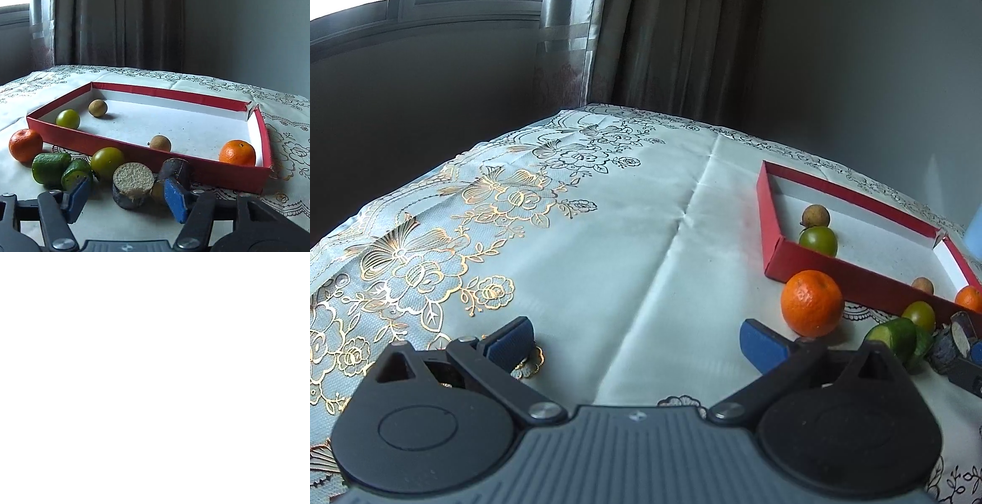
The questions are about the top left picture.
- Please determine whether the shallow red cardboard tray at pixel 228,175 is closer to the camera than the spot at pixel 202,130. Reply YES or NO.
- YES
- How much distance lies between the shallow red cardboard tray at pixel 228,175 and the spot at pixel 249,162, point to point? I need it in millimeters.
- 30 mm
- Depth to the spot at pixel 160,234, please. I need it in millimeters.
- 159 mm
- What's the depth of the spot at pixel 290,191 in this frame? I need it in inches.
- 8.1 in
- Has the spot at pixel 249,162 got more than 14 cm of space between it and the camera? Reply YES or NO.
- YES
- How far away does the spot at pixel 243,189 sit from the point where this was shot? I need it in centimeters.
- 20.8 cm
